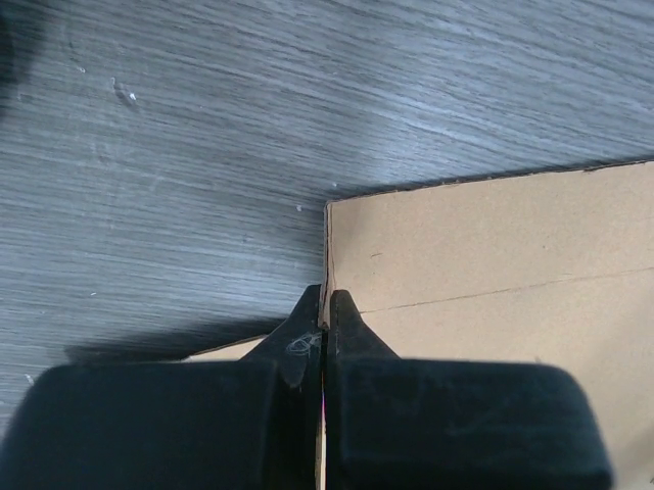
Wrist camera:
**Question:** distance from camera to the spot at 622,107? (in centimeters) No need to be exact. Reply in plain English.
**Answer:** Measured from the camera, the spot at 622,107 is 15 cm away.

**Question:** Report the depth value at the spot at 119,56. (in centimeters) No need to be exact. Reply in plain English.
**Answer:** The spot at 119,56 lies at roughly 12 cm from the camera.

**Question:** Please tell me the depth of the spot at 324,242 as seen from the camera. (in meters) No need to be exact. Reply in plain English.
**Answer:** The camera is separated from the spot at 324,242 by 0.16 m.

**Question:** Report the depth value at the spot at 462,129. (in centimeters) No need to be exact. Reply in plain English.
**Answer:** The distance between the lens and the spot at 462,129 is 14 cm.

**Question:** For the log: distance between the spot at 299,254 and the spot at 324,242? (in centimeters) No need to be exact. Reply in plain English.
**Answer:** From the spot at 299,254 to the spot at 324,242 it is 1 cm.

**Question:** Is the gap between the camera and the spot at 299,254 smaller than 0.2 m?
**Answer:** yes

